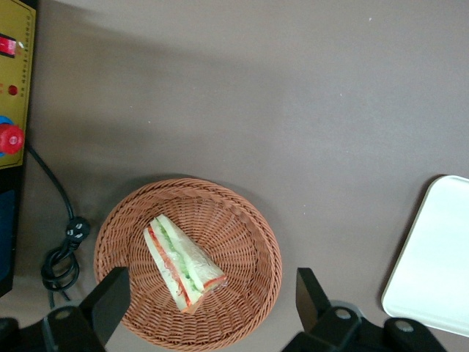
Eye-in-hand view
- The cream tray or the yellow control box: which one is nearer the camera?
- The yellow control box
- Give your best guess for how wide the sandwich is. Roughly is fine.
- 3 inches
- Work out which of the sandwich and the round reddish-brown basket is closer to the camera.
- The sandwich
